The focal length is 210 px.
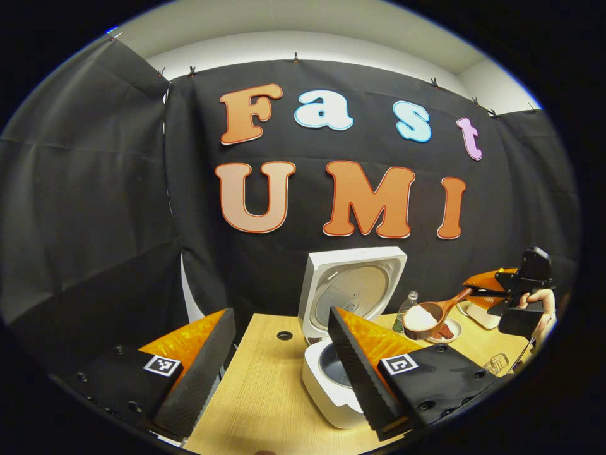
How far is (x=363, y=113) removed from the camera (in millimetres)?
637

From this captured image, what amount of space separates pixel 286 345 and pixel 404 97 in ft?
3.937

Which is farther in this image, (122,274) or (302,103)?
(302,103)

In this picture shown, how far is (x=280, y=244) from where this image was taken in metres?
0.747

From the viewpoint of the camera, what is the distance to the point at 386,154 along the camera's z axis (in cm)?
66.5

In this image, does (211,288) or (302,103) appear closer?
(302,103)

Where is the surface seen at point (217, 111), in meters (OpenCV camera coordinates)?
(-0.325, -0.535, 0.631)

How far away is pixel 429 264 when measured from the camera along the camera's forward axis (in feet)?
2.448

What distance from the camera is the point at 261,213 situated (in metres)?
0.717

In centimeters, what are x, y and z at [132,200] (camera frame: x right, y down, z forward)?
(-53.3, -10.3, 46.5)

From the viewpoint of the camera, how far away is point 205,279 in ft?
2.643

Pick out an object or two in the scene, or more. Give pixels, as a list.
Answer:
- brown wooden spoon (432,312)
- open white rice cooker (324,381)

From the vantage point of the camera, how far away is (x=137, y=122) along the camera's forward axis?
447 mm

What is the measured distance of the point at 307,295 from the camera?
1.048 feet

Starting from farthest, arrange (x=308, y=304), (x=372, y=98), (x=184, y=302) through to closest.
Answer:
(x=184, y=302) > (x=372, y=98) > (x=308, y=304)

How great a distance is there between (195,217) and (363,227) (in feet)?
2.161

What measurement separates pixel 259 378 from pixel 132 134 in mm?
971

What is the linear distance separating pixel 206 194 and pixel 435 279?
1.083 m
